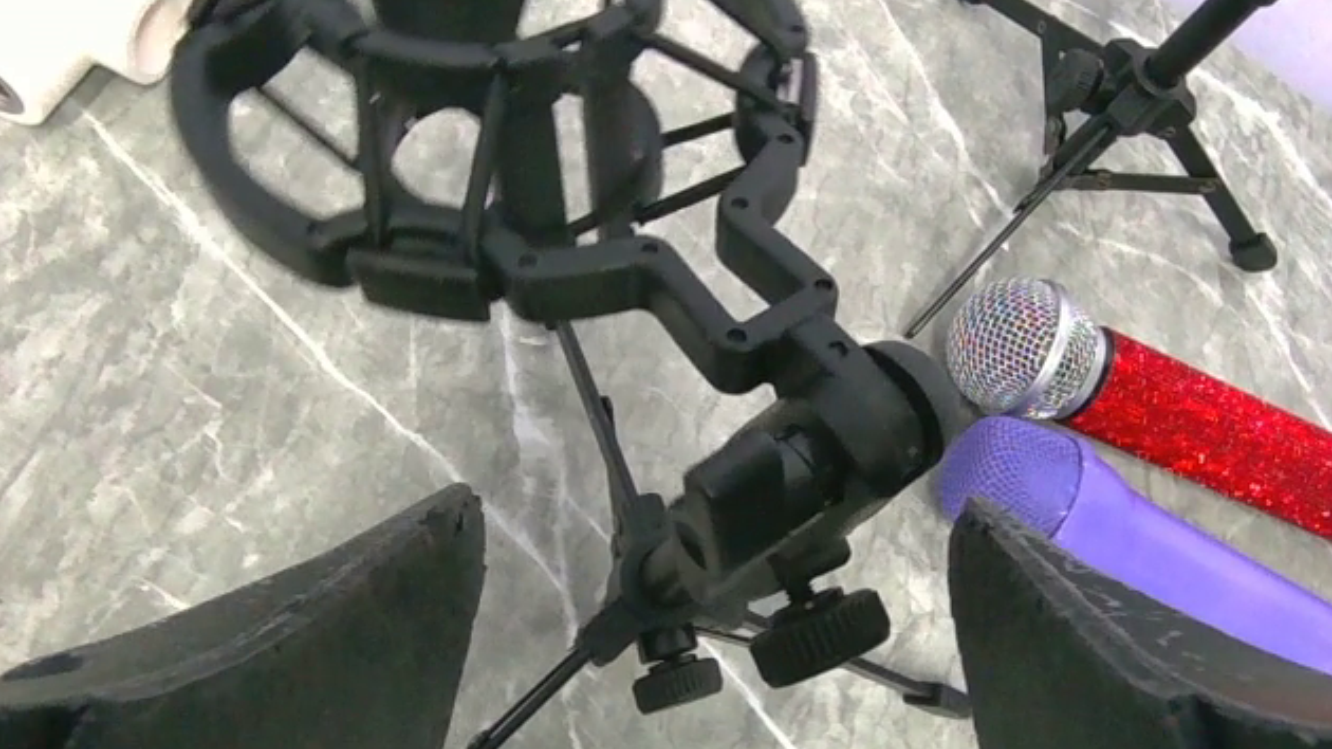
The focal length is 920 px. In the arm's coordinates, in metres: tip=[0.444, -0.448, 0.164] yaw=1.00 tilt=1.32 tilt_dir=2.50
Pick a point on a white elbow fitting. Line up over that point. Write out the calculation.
White elbow fitting: pixel (43, 9)
Going straight down, the gripper lands at: (717, 508)
Gap right in the image ≈ -0.178 m
Gap up in the image ≈ 0.159 m
Image right, in the arm's axes = (cos(yaw), sin(yaw)) = (cos(1.00), sin(1.00)) = (0.540, 0.841)
Image up, in the arm's axes = (-sin(yaw), cos(yaw)) = (-0.841, 0.540)
Move = gap right * image right + gap up * image up = -0.178 * (0.540, 0.841) + 0.159 * (-0.841, 0.540) = (-0.230, -0.064) m
Target = tip + move = (0.444, -0.448) + (-0.230, -0.064) = (0.214, -0.512) m
Length of the move = sqrt((-0.230)^2 + (-0.064)^2) = 0.239 m
Lined up already (within 0.02 m)? 0.239 >= 0.02, so no
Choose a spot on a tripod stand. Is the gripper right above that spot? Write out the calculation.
Tripod stand: pixel (1115, 79)
Going straight down, the gripper lands at: (717, 508)
Gap right in the image ≈ 0.161 m
Gap up in the image ≈ 0.201 m
Image right, in the arm's axes = (cos(yaw), sin(yaw)) = (cos(1.00), sin(1.00)) = (0.540, 0.841)
Image up, in the arm's axes = (-sin(yaw), cos(yaw)) = (-0.841, 0.540)
Move = gap right * image right + gap up * image up = 0.161 * (0.540, 0.841) + 0.201 * (-0.841, 0.540) = (-0.082, 0.244) m
Target = tip + move = (0.444, -0.448) + (-0.082, 0.244) = (0.362, -0.204) m
Length of the move = sqrt((-0.082)^2 + 0.244^2) = 0.257 m
Lined up (within 0.02 m)? 0.257 >= 0.02, so no
